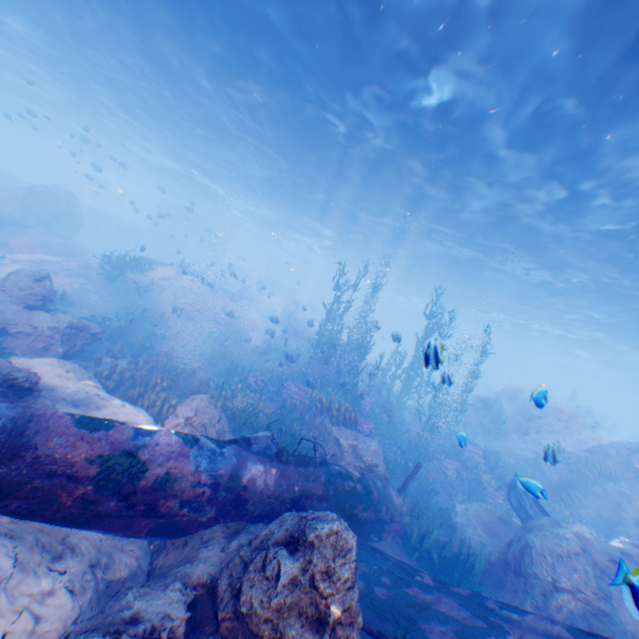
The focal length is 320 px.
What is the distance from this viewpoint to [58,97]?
2681 centimetres

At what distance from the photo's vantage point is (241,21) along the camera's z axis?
1118cm

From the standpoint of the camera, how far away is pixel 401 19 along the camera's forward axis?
884 cm

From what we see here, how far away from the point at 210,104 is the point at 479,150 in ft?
47.0

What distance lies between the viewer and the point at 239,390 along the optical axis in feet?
39.4

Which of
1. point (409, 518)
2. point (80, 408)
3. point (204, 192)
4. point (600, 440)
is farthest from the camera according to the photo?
point (204, 192)

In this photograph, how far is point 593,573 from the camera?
6.81 metres

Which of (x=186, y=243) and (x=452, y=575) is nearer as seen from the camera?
(x=452, y=575)

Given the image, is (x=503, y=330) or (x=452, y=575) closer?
(x=452, y=575)

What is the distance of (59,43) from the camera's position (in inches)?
705

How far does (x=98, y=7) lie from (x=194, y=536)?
20.2m

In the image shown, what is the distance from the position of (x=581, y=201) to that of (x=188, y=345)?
60.5 feet

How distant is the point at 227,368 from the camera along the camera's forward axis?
48.2 ft

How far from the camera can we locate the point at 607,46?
7.49 m

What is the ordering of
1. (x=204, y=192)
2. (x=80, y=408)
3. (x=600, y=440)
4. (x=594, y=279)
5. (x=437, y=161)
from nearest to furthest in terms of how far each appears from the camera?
(x=80, y=408), (x=437, y=161), (x=594, y=279), (x=600, y=440), (x=204, y=192)

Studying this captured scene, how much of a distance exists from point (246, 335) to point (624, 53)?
71.6 ft

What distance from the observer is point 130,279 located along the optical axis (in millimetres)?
18094

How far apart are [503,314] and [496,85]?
32.0 meters

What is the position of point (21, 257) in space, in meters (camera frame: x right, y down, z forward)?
(-13.95, -2.92, 14.95)

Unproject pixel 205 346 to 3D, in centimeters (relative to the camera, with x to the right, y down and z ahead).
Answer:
(-583, 140, 1628)

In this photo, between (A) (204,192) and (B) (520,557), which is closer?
(B) (520,557)

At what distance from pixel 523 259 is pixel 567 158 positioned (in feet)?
34.2

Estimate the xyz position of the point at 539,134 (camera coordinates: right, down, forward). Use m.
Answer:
(7.35, -6.18, 10.66)
